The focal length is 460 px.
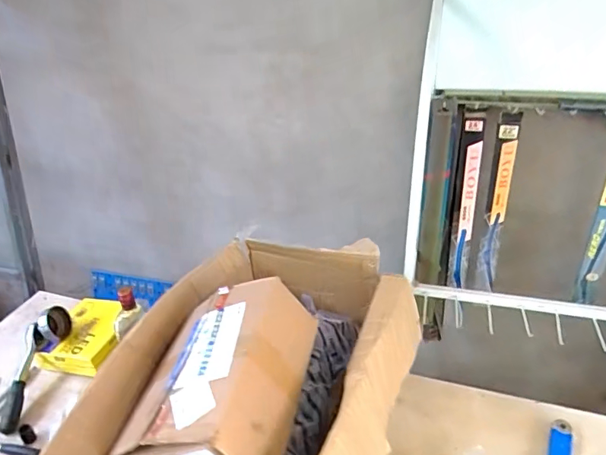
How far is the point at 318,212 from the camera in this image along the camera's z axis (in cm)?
147.0

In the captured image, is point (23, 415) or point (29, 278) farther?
point (29, 278)

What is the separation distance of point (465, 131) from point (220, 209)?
2.677ft

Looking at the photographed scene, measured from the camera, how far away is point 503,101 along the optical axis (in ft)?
3.619

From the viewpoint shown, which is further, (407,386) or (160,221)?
(160,221)

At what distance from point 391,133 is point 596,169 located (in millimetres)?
515

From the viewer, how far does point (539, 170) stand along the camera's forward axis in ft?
3.920

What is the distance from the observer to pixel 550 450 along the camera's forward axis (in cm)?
83.8

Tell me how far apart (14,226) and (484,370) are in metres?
1.509

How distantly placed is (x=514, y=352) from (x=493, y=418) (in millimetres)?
578

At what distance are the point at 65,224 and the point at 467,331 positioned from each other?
4.708 ft

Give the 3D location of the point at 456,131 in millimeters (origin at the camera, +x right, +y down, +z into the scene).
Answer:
(374, -234, 1119)

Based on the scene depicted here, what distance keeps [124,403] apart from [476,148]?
92.8 cm

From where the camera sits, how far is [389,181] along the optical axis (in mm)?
1347

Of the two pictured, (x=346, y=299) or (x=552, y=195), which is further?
(x=552, y=195)

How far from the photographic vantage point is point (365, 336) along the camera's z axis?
834 millimetres

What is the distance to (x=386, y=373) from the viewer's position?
780 mm

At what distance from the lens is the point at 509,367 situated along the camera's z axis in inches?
57.56

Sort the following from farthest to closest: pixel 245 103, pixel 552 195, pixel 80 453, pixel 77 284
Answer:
1. pixel 77 284
2. pixel 245 103
3. pixel 552 195
4. pixel 80 453

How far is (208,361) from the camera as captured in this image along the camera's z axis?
2.364 ft

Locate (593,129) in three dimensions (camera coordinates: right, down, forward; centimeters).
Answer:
(67.9, -22.9, 107.1)

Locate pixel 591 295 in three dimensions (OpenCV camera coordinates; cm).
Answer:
(82.5, 19.5, 131.1)

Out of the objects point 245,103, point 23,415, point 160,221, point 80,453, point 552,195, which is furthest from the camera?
point 160,221
